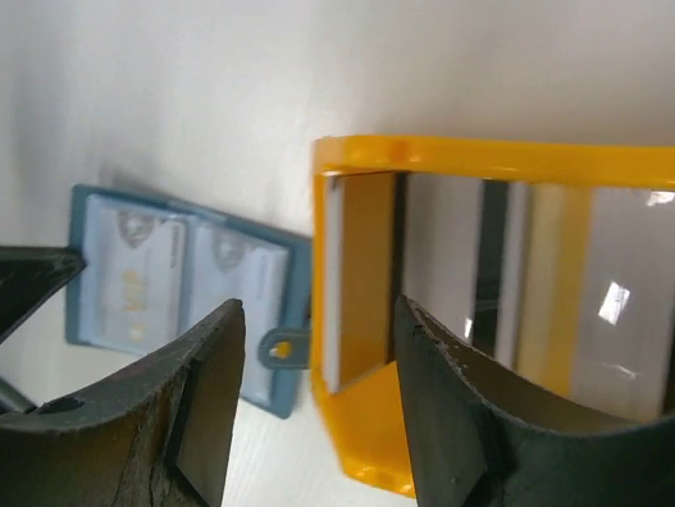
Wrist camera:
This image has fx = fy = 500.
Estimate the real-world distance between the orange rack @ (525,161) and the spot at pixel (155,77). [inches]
8.9
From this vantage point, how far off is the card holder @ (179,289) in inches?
11.8
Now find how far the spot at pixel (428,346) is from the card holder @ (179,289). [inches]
8.8
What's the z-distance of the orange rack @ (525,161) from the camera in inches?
5.5
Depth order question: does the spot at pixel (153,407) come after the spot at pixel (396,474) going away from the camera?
Nope.
